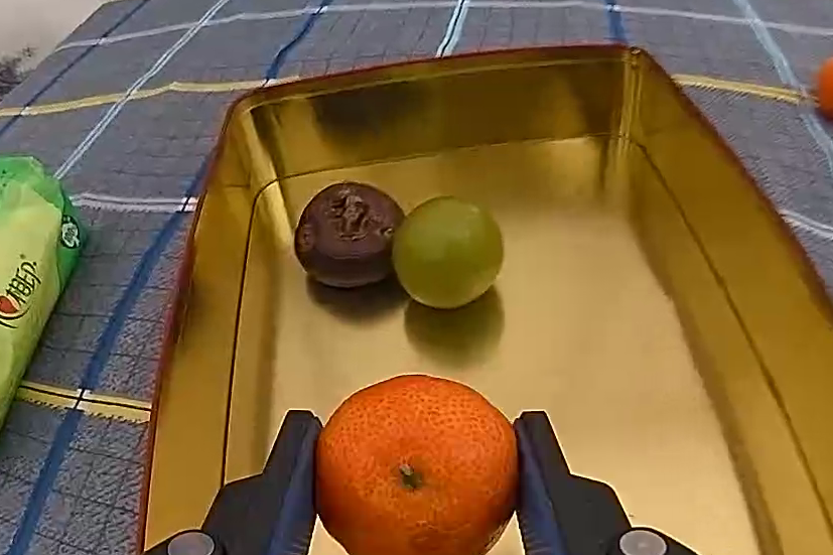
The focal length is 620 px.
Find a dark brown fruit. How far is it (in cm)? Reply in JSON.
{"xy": [348, 234], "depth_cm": 21.5}
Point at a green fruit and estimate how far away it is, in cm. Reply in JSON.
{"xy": [448, 252], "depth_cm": 19.8}
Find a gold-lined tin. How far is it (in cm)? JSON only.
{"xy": [776, 312], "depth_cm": 16.6}
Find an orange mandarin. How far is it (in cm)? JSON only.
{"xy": [415, 475], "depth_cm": 9.9}
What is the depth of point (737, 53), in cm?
32.9
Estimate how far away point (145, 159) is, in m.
0.308
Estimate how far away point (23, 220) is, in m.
0.219
